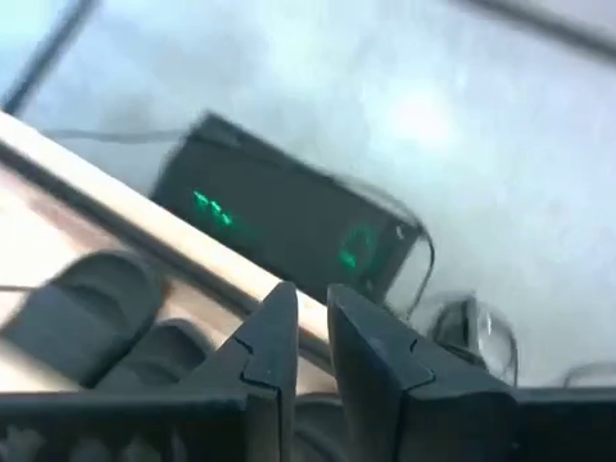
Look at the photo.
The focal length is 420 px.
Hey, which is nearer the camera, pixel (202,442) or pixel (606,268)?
Pixel (202,442).
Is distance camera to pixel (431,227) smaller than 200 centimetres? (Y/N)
Y.
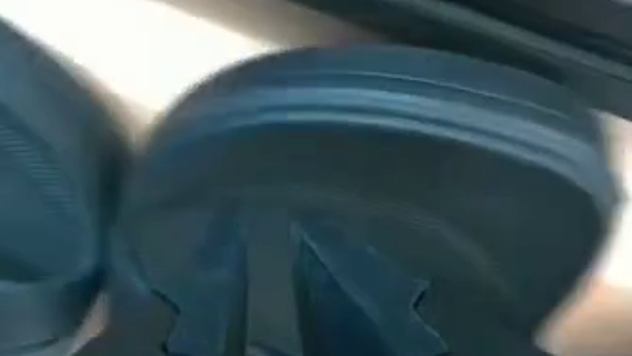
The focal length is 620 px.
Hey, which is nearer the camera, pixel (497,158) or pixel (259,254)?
Pixel (497,158).
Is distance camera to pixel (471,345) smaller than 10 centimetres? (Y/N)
Y.
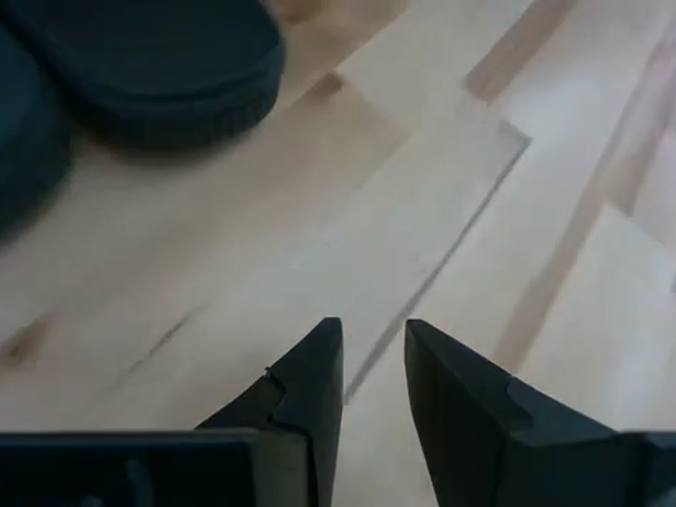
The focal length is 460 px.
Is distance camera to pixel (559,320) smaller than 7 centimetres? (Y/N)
N.
